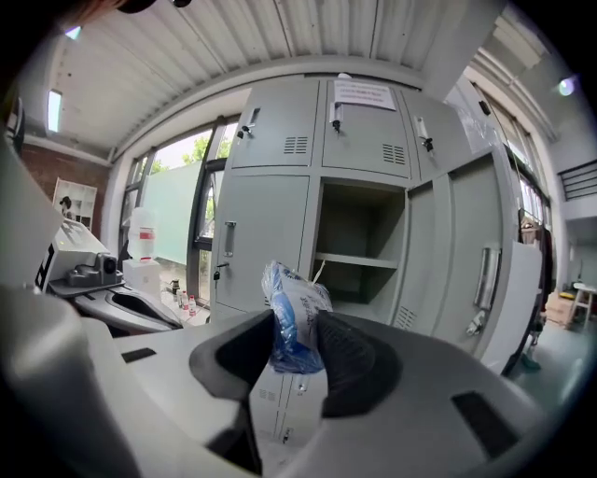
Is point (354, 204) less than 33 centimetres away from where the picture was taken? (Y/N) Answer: N
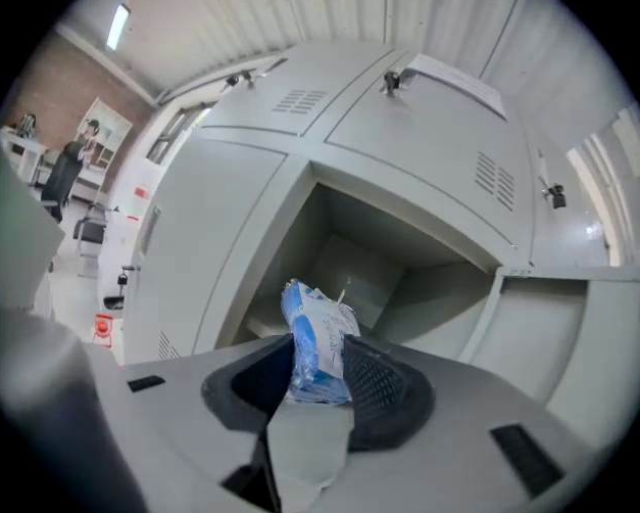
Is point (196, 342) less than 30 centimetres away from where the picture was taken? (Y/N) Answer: Y
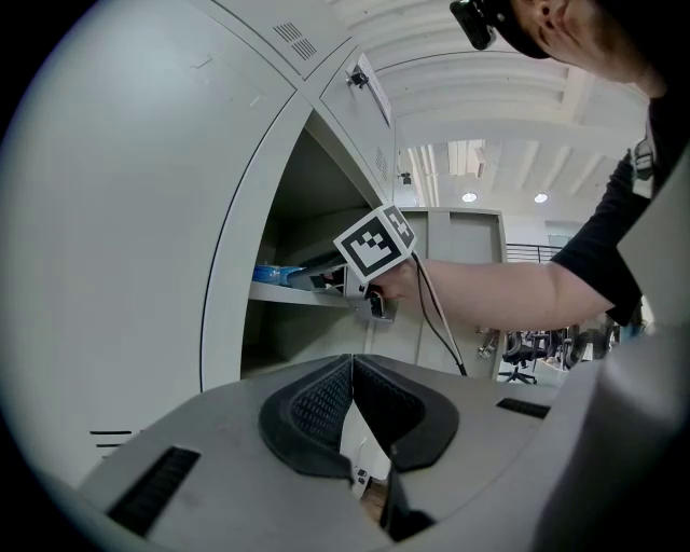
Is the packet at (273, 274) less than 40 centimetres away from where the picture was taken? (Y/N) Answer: Y
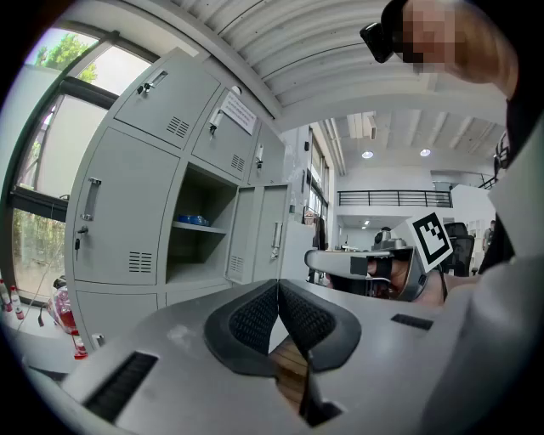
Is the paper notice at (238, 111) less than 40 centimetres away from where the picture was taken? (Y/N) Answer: N
